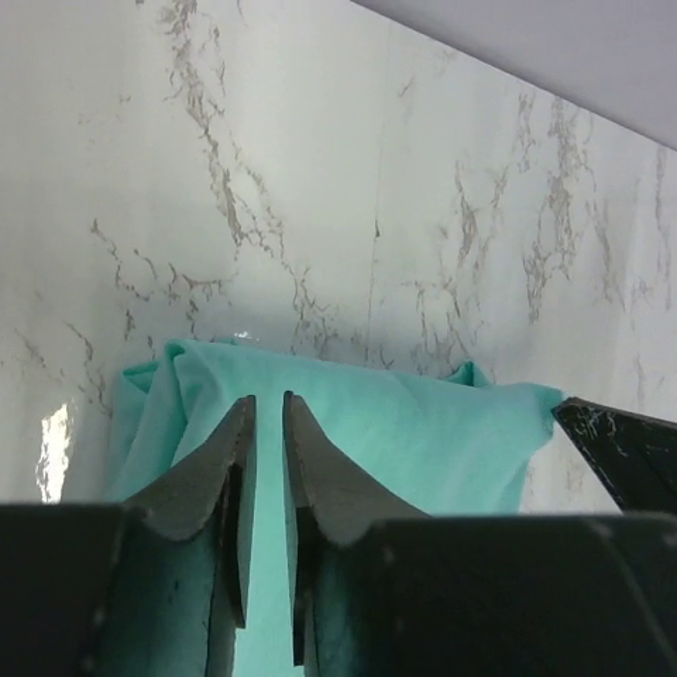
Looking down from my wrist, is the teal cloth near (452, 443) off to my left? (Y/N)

N

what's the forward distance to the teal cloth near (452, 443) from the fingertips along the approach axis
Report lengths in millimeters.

36 millimeters

